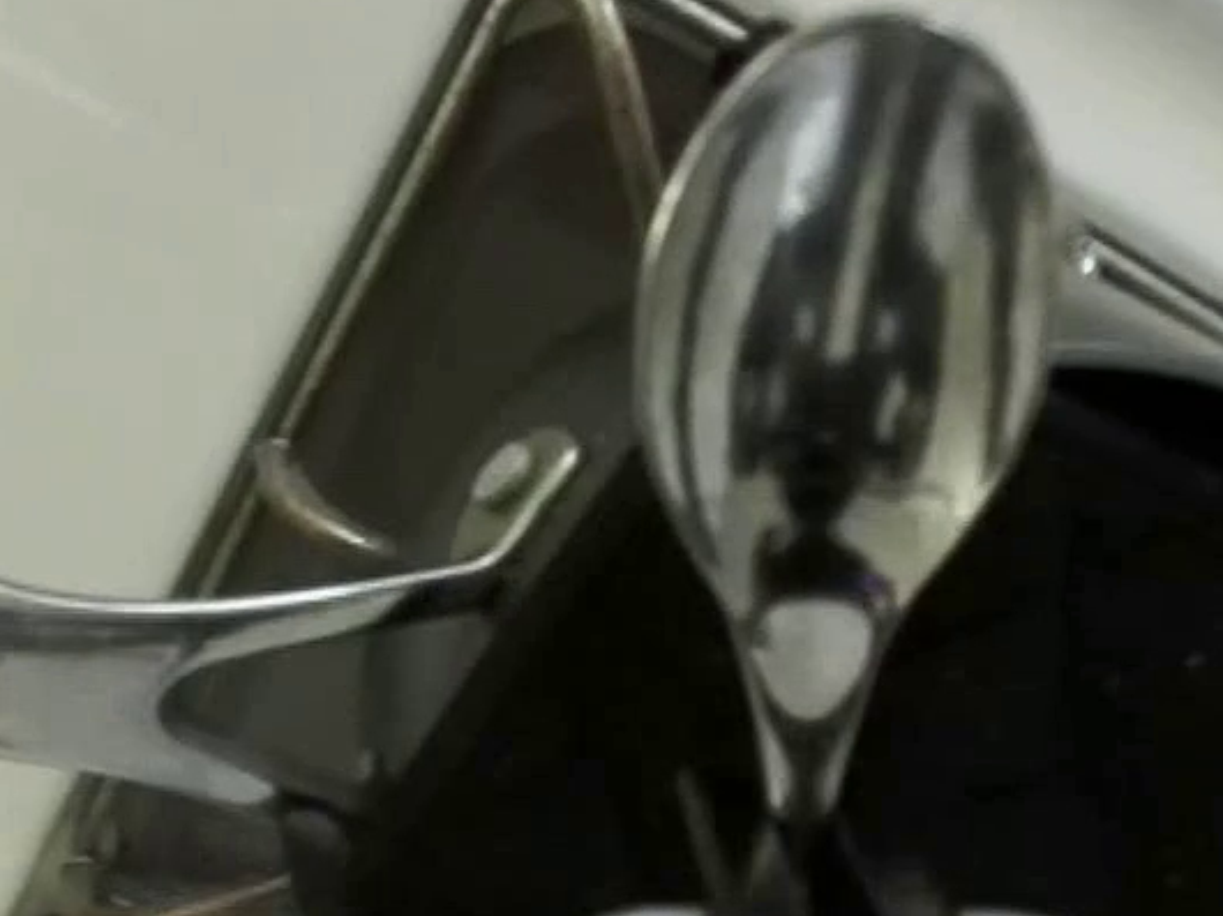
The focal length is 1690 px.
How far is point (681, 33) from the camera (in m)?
0.300
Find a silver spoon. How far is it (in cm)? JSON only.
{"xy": [852, 250], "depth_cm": 13.3}
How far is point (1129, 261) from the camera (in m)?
0.328
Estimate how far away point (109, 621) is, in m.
0.195
